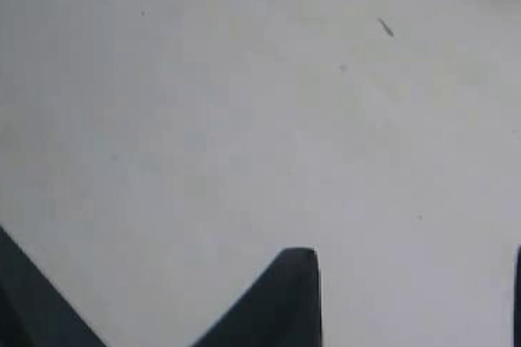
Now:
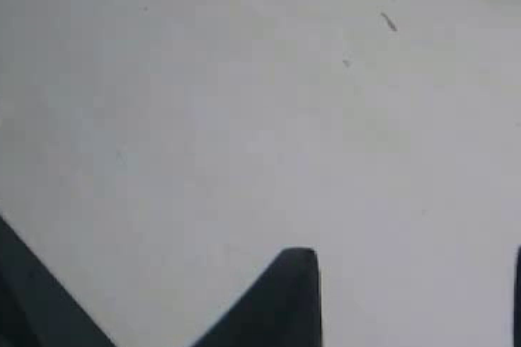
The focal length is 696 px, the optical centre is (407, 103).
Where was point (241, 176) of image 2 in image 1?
[237, 181]
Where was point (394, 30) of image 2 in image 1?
[391, 36]
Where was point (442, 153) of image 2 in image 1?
[438, 159]
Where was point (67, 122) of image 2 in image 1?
[63, 126]
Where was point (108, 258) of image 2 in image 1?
[103, 263]
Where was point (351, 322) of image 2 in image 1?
[347, 327]
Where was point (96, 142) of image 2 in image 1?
[93, 146]
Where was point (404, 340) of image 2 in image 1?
[399, 346]
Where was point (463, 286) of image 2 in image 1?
[459, 292]
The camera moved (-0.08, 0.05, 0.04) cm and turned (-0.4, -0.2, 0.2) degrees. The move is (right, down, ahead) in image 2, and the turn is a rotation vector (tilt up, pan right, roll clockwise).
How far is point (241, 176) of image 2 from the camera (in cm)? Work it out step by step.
In image 1: (237, 181)
Lens distortion: small
With the camera's turn undone = (237, 181) rotated by (0.4, 0.2, -0.2) degrees = (240, 177)
Parallax in x = 240 − 241 = -1 px, too small to triangulate
Estimated depth ≈ 37.1 cm
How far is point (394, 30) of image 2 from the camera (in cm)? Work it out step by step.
In image 1: (391, 36)
Lens distortion: small
With the camera's turn undone = (391, 36) rotated by (0.4, 0.2, -0.2) degrees = (393, 31)
Parallax in x = 393 − 394 = -1 px, too small to triangulate
Estimated depth ≈ 37.9 cm
